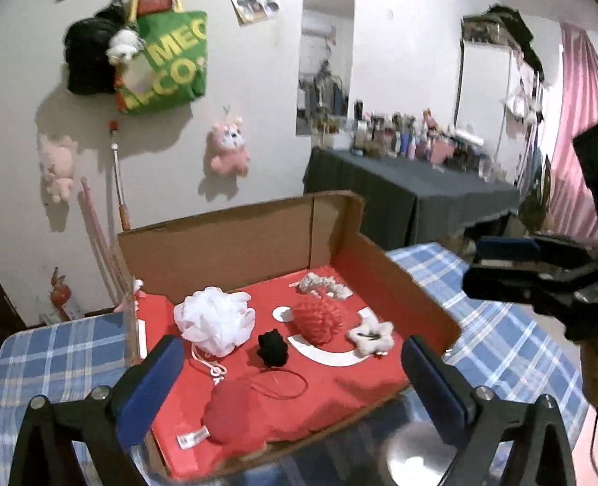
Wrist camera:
Operator: In three-dimensional space, how far apart are the shiny round lid @ x=415, y=467 and the spot at pixel x=232, y=411? Roughly is fine.
Robot: 0.18 m
Operator: Which one is farther, camera-wise: the dark-draped table @ x=412, y=195 or the black fuzzy tuft @ x=272, y=347?
Robot: the dark-draped table
Operator: Check the photo: how much farther is the green bag @ x=166, y=74 than the open cardboard box @ x=222, y=247? Roughly is fine.
Robot: 0.30 m
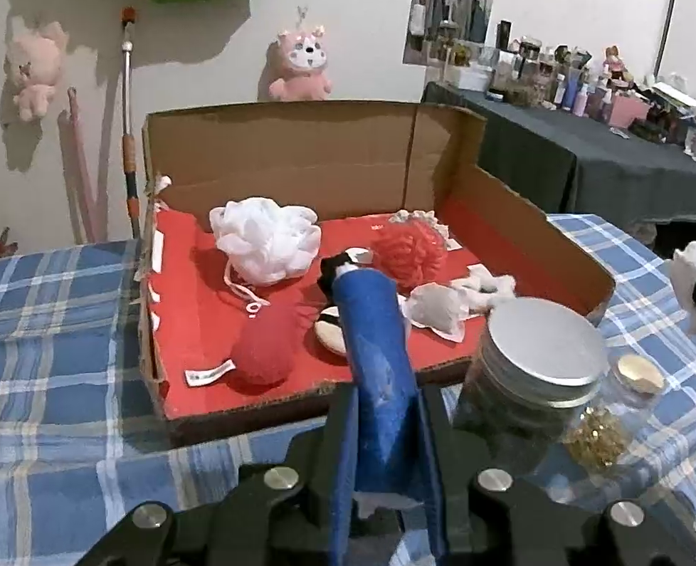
Operator: In three-dimensional space, how far apart are the blue soft roll @ x=373, y=349 and the small gold-lidded jar @ x=638, y=377? Roughly is fine.
Robot: 0.20 m
Operator: Which one is farther, camera-wise: the blue soft roll @ x=373, y=349 or the spot at pixel x=341, y=231?
Robot: the spot at pixel x=341, y=231
Operator: Check the photo: how much farther is the small gold-lidded jar @ x=638, y=377 than the metal lid @ x=541, y=363? Roughly is fine.
Robot: 0.06 m
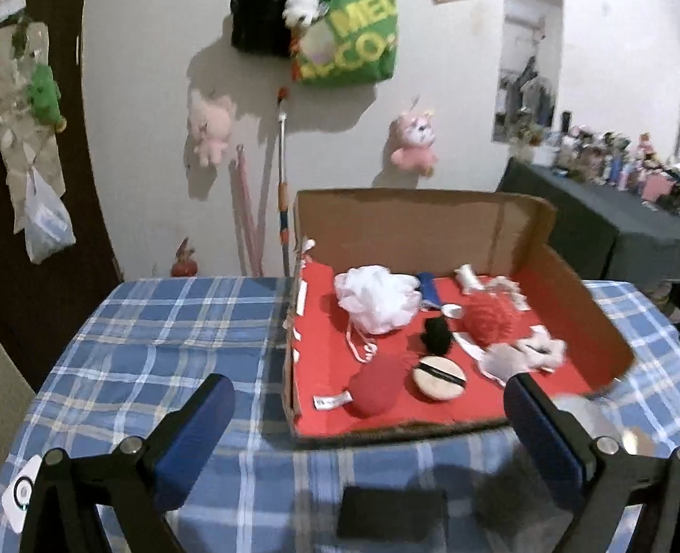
Operator: In three-dimensional space, how far apart are the round powder puff @ x=437, y=379 and the dark red sponge @ x=378, y=385? Roughly is fine.
Robot: 0.06 m
Operator: Which one is farther, camera-wise: the dark red sponge @ x=378, y=385 or the spot at pixel x=152, y=231?
Robot: the spot at pixel x=152, y=231
Operator: Check the photo: how much farther is the spot at pixel x=474, y=184 than the round powder puff @ x=437, y=379? Roughly is fine.
Robot: 0.95 m
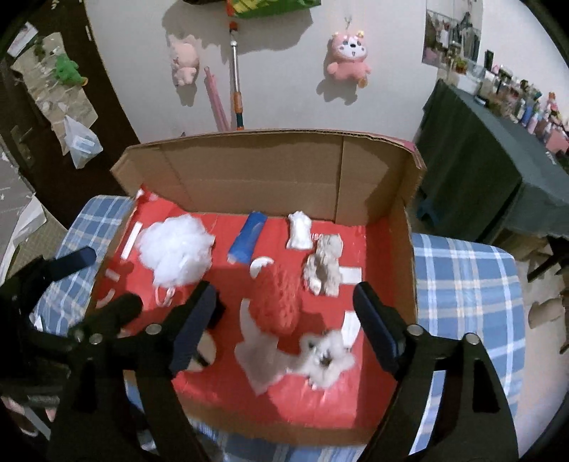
Operator: In three-dimensional space, how far apart are the plaid cloth @ x=466, y=284 and the spot at pixel x=150, y=167? Roughly is fine.
Robot: 0.47 m
Operator: Which one is farther, camera-wise: the red scrubber @ x=281, y=299 or the pouf @ x=176, y=251?
Robot: the pouf
Operator: Check the photo: how much farther is the spot at pixel x=351, y=83 than the plaid cloth @ x=466, y=284? Roughly is fine.
Robot: 0.59 m
